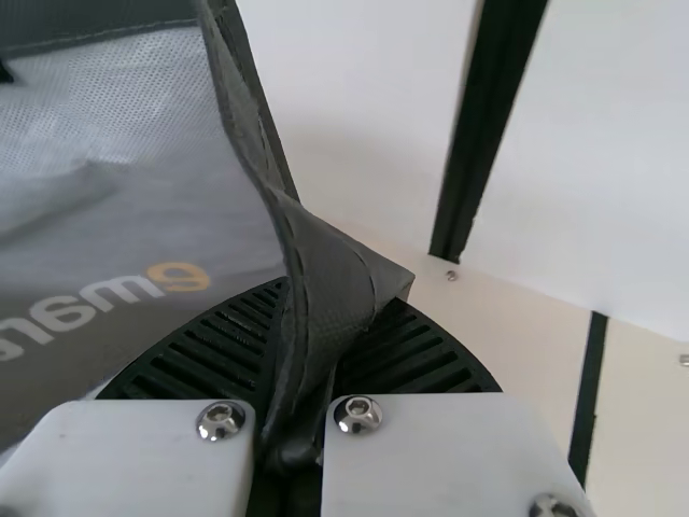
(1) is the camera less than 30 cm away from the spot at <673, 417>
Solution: No
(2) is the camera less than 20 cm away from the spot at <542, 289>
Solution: No
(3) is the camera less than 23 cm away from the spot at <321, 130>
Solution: No
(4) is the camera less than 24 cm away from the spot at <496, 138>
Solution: No
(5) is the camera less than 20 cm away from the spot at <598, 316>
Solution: No
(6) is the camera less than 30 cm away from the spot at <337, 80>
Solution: No
